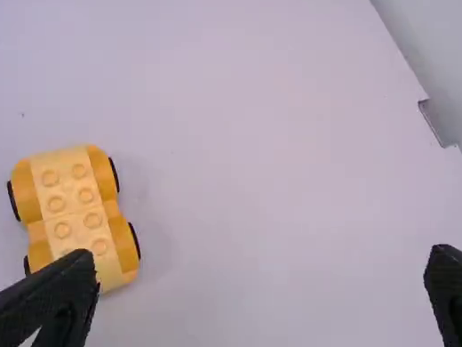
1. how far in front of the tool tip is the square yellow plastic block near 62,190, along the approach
10.0 centimeters
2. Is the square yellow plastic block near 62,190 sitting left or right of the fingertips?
Left
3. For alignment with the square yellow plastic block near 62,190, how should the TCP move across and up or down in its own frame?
11.8 centimeters left / 4.4 centimeters down
